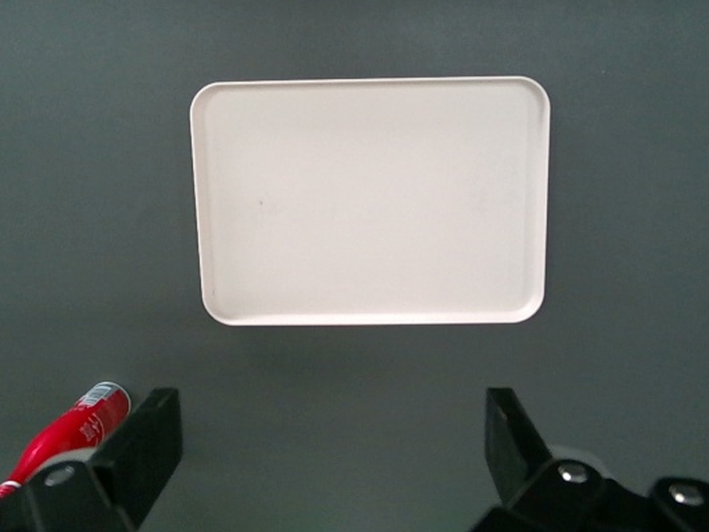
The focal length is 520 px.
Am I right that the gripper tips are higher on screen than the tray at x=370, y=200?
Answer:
no
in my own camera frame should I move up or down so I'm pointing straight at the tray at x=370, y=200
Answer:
up
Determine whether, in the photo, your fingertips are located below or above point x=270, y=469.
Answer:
above
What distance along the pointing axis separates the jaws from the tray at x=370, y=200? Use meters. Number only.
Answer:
0.409
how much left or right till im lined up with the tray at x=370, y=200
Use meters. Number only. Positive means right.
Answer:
0.019
